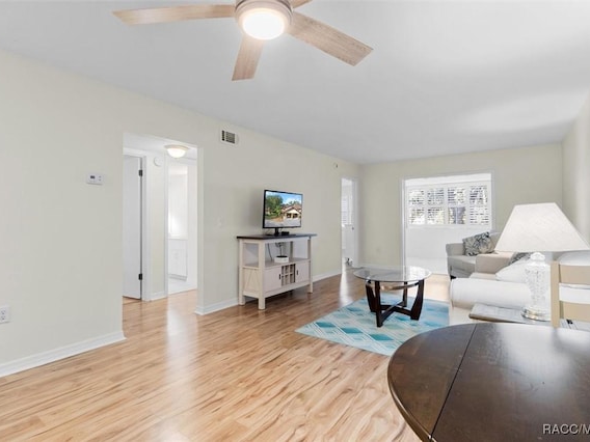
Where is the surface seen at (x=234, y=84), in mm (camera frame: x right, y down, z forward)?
(-546, -1223, 2800)

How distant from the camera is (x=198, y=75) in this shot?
8.56 feet

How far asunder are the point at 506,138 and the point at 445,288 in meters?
2.45

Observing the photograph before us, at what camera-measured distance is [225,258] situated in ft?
12.7

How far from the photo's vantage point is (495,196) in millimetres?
5551

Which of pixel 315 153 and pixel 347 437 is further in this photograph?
pixel 315 153

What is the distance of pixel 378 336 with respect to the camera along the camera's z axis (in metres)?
2.92

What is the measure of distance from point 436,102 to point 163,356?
3520 mm

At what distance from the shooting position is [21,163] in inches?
89.5

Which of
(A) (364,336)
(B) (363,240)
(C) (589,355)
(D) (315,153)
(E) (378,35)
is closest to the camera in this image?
(C) (589,355)

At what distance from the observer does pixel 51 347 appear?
241cm

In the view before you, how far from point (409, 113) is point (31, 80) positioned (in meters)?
3.55

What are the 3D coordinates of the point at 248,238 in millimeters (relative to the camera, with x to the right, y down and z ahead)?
(-575, 212, 3872)

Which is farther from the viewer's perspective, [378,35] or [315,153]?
[315,153]

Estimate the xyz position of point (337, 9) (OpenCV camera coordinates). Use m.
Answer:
(0.24, -1.22, 1.82)

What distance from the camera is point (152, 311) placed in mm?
3708

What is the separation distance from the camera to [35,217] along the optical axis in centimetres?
235

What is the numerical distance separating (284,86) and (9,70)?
2.06m

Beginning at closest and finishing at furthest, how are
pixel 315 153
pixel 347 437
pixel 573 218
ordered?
1. pixel 347 437
2. pixel 573 218
3. pixel 315 153

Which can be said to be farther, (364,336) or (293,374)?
(364,336)

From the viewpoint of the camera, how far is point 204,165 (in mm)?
3601

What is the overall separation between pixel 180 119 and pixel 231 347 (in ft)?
7.76

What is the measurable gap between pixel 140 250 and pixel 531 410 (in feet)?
14.6
